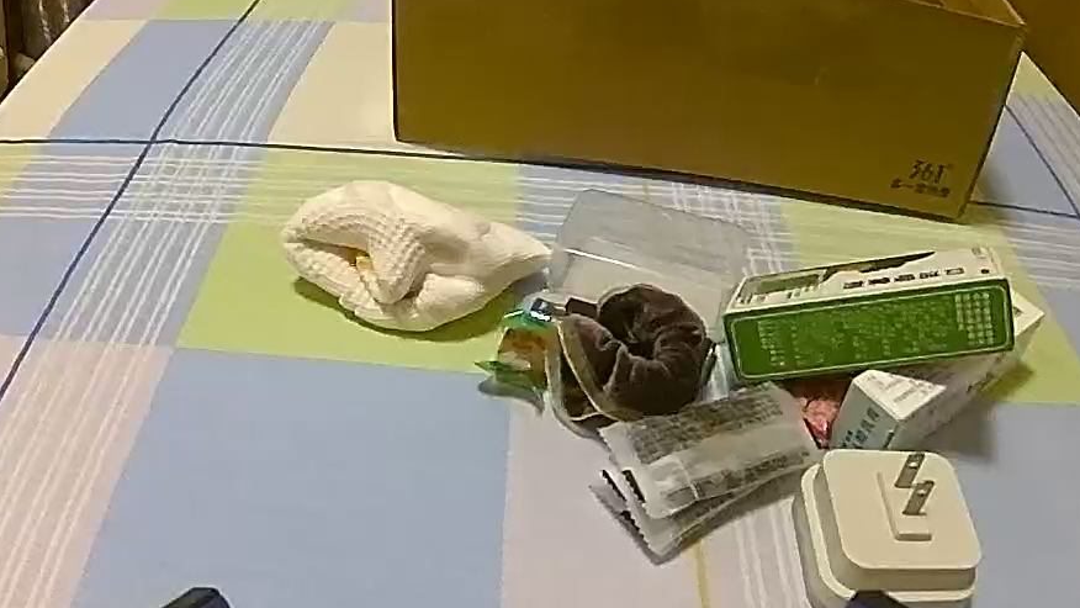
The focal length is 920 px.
At which pixel can you see a dark scrunchie, and how far away, in inches? (639, 358), 13.7 in
Where in the image do you see the open cardboard box, and how far from the camera (in inches)? (688, 49), 17.6 in
